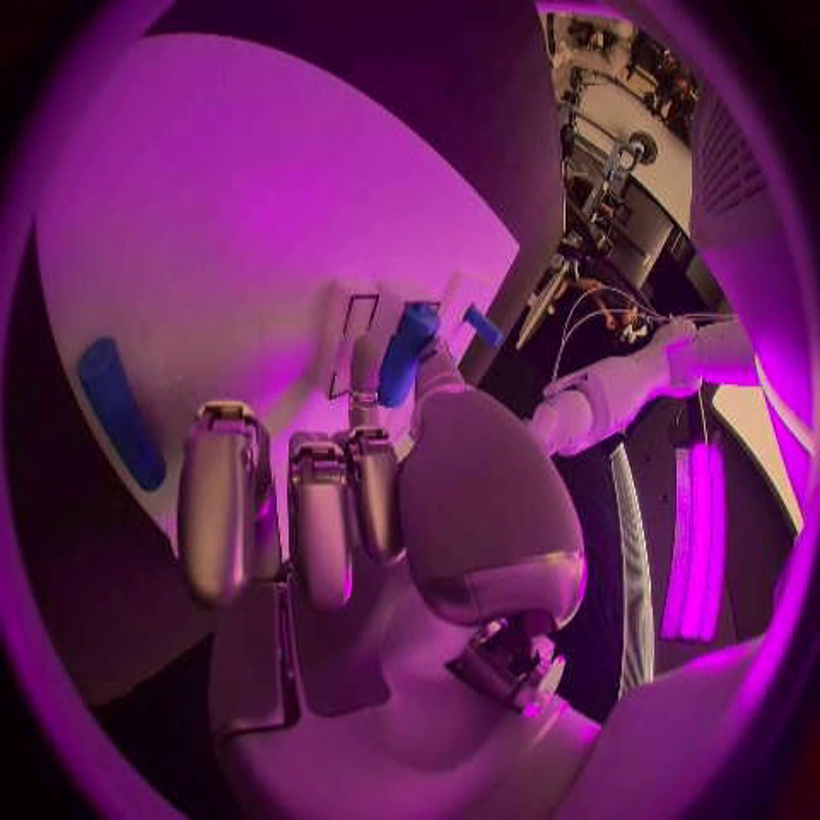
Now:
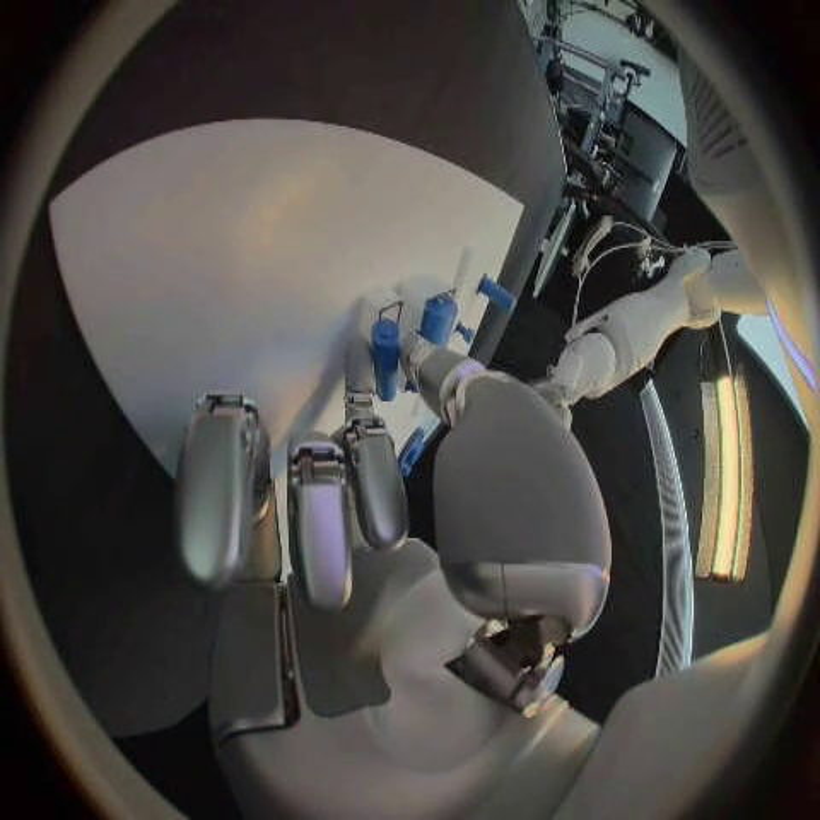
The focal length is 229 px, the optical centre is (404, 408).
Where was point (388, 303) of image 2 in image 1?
[362, 292]
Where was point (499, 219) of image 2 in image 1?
[494, 251]
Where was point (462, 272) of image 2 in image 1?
[450, 292]
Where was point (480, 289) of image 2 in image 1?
[467, 318]
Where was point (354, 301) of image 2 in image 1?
[328, 284]
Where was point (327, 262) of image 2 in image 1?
[301, 225]
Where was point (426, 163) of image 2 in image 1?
[427, 159]
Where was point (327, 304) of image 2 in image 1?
[294, 274]
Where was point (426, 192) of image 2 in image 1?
[422, 189]
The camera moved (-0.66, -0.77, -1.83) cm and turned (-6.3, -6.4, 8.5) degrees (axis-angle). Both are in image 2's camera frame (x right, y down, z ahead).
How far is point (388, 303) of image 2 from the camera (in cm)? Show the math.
Same point in image 1: (362, 292)
Lens distortion: too large to triangulate
Depth ≈ 11.8 cm
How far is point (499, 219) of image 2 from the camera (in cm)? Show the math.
Same point in image 1: (494, 251)
Lens distortion: too large to triangulate
Depth ≈ 20.2 cm
